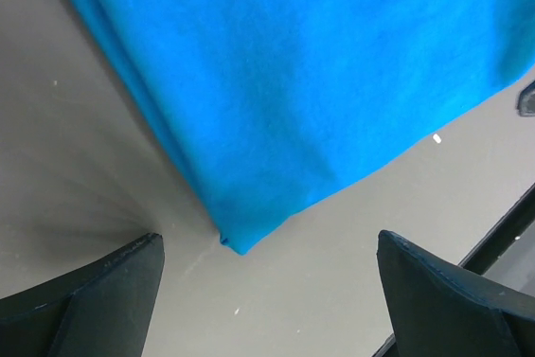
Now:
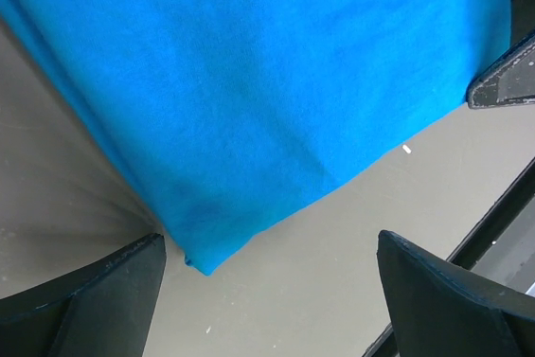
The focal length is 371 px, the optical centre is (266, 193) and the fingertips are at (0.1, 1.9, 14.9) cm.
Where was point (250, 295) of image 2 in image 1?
[278, 279]
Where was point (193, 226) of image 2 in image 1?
[232, 205]
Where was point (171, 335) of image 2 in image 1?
[200, 315]
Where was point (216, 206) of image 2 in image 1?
[256, 185]
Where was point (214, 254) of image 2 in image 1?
[250, 233]
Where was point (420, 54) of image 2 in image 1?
[459, 41]
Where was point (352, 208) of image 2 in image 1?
[381, 195]
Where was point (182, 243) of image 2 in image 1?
[220, 221]
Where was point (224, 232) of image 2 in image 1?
[261, 211]
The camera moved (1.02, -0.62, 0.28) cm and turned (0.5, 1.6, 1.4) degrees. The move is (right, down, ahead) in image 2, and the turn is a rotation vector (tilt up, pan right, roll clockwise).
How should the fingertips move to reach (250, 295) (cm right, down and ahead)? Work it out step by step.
Same point in image 1: (278, 279)
Lens distortion: small
With the camera's turn undone = (278, 279) rotated by (-0.5, -1.6, -1.4) degrees = (270, 282)
Disparity in x = 270 - 250 = 20 px
Pixels from centre = 270 - 266 = 4 px
Depth = (focal length * move right - pixels from centre * move ahead) / disparity = (371 * 1.02 - 4 * 0.28) / 20 = (378.42 - 1.12) / 20 = 377.3 / 20 = 18.9 cm
Right of the camera = (x - centre x) * depth / focal length = (250 - 266) * 18.9 / 371 = -0.8 cm
Down from the camera = (y - centre y) * depth / focal length = (295 - 193) * 18.9 / 371 = 5.2 cm
Offset = (right, down, depth) - fingertips = (-0.8, 5.2, 18.9) - (0.1, 1.9, 14.9) = (-0.9, 3.3, 4.0) cm
If I closed now, would that point be between the fingertips? no
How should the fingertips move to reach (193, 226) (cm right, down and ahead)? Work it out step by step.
Same point in image 1: (232, 205)
Lens distortion: small
With the camera's turn undone = (232, 205) rotated by (-0.5, -1.6, -1.4) degrees = (222, 209)
Disparity in x = 222 - 193 = 29 px
Pixels from centre = 222 - 266 = -44 px
Depth = (focal length * move right - pixels from centre * move ahead) / disparity = (371 * 1.02 - (-44) * 0.28) / 29 = (378.42 - (-12.32)) / 29 = 390.74 / 29 = 13.5 cm
Right of the camera = (x - centre x) * depth / focal length = (193 - 266) * 13.5 / 371 = -2.7 cm
Down from the camera = (y - centre y) * depth / focal length = (226 - 193) * 13.5 / 371 = 1.2 cm
Offset = (right, down, depth) - fingertips = (-2.7, 1.2, 13.5) - (0.1, 1.9, 14.9) = (-2.8, -0.7, -1.4) cm
If I closed now, would that point be between the fingertips? maybe
